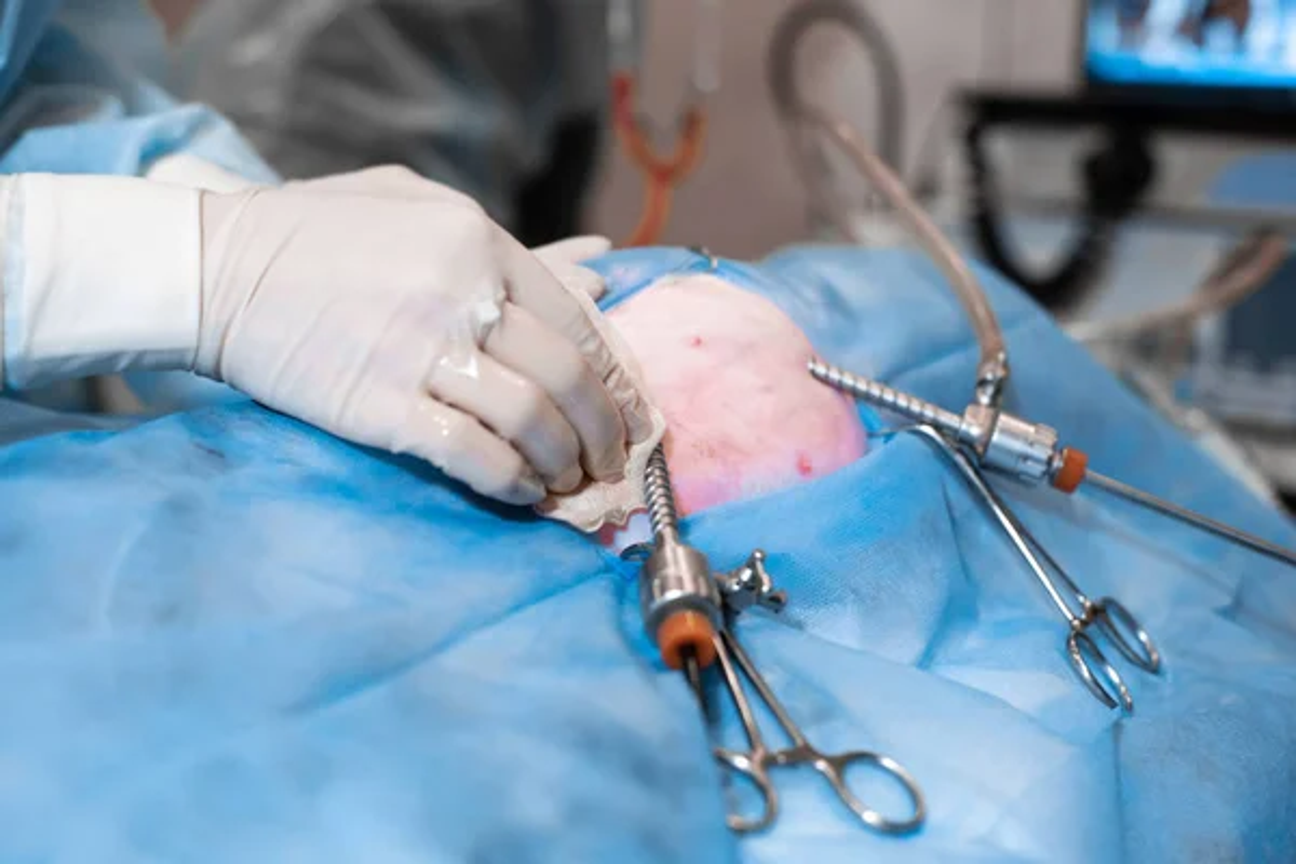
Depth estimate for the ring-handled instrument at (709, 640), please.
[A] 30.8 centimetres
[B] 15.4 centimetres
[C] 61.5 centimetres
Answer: [C]
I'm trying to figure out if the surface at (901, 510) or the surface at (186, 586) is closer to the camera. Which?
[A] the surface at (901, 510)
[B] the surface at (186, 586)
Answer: [B]
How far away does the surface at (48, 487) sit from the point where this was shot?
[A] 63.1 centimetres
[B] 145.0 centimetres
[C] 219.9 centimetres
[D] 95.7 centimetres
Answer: [A]
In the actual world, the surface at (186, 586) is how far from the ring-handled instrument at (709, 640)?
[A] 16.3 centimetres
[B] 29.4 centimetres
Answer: [A]
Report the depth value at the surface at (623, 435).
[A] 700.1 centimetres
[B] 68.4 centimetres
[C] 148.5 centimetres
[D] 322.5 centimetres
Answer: [B]
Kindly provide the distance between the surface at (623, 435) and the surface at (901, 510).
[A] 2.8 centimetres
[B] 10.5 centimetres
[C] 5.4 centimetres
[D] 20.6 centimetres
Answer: [B]
